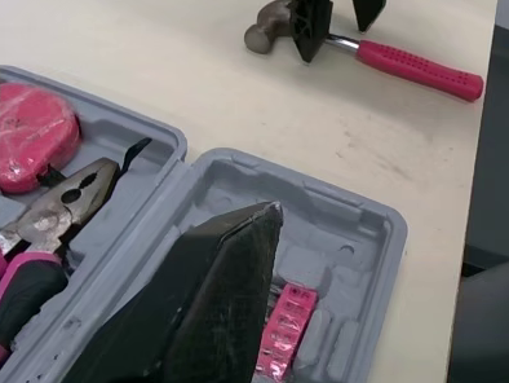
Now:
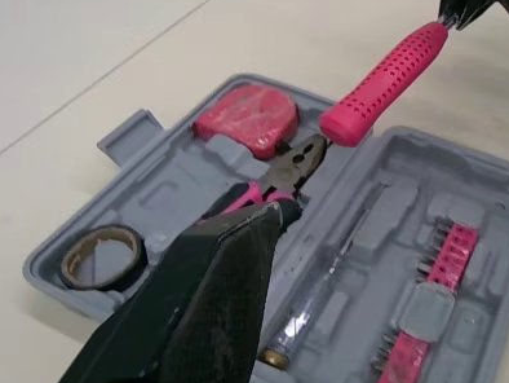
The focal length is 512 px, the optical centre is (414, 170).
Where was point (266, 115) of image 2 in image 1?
[26, 130]
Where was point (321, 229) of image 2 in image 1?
[94, 306]
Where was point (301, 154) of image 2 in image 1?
[76, 189]
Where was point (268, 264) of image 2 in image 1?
on the gripper
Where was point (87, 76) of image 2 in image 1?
out of view
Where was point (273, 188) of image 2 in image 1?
[24, 243]
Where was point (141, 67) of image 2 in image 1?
out of view
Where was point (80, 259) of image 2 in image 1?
out of view
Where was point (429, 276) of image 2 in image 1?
hidden
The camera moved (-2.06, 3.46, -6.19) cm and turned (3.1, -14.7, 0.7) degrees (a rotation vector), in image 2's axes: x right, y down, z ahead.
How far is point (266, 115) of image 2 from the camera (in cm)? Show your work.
Same point in image 1: (26, 130)
Lens distortion: too large to triangulate
Depth: about 35.3 cm
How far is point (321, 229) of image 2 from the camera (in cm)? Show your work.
Same point in image 1: (94, 306)
Lens distortion: small
With the camera's turn undone = (94, 306) rotated by (-3.1, 14.7, -0.7) degrees = (253, 322)
Shift in y = 322 - 229 = 93 px
Pixels from centre = 322 - 170 = 152 px
Depth = (focal length * move down - pixels from centre * move ahead) / shift = (512 * 3.46 - 152 * (-6.19)) / 93 = (1771.52 - (-940.88)) / 93 = 2712.4 / 93 = 29.2 cm
